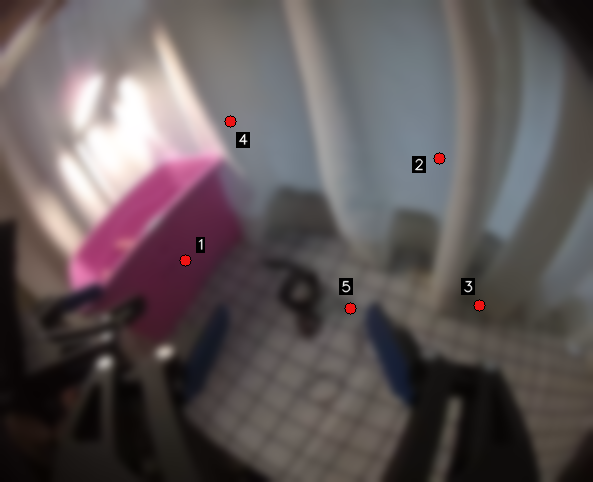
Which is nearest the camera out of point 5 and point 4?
Point 4.
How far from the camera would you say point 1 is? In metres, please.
0.359 m.
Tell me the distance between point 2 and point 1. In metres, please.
0.418 m.
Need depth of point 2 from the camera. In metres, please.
0.235 m.
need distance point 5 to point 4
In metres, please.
0.335 m.
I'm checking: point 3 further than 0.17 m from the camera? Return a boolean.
True
